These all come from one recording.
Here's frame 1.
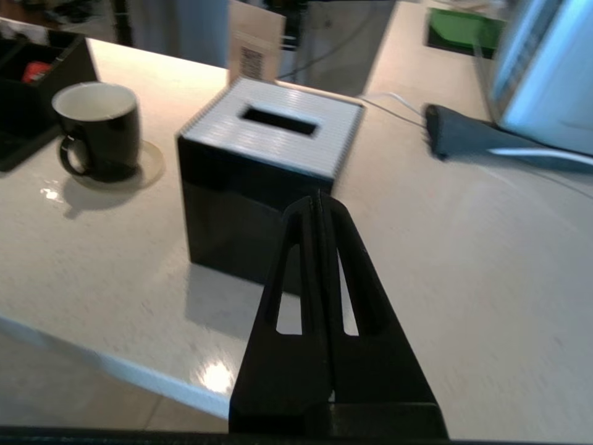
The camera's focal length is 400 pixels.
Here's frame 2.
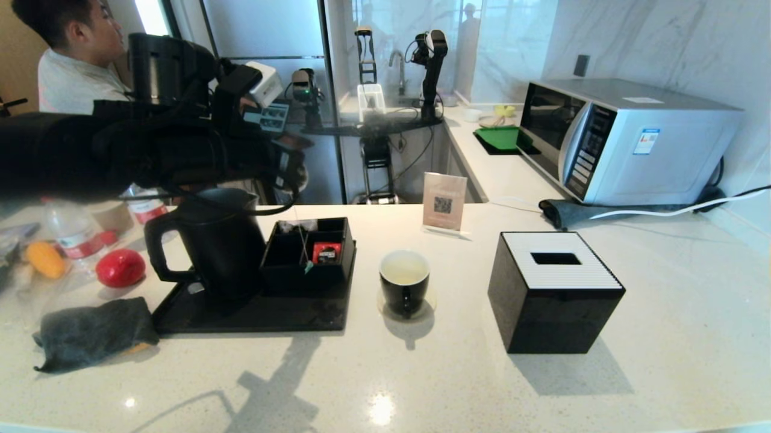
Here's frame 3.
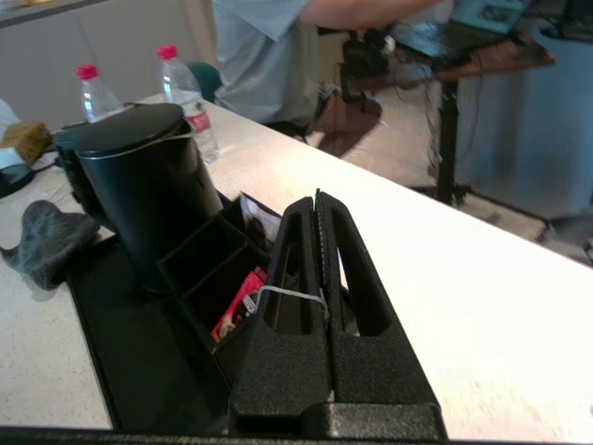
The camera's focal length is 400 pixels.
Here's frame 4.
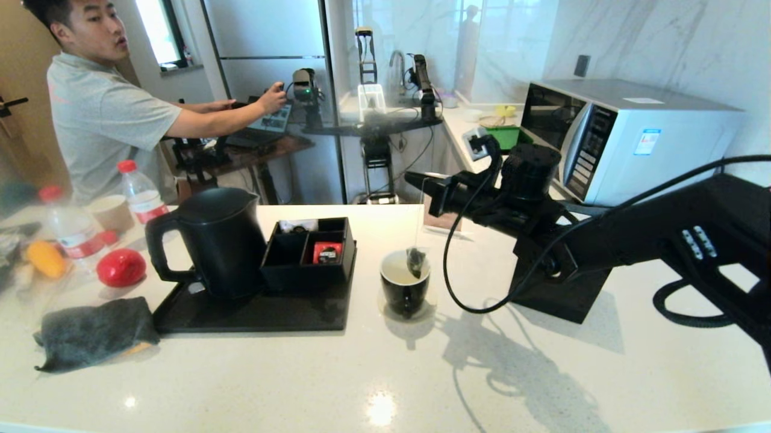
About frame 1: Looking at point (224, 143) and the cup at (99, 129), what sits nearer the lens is point (224, 143).
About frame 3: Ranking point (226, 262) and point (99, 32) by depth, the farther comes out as point (99, 32).
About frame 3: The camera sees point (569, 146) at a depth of 1394 mm.
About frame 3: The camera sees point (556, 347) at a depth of 325 mm.
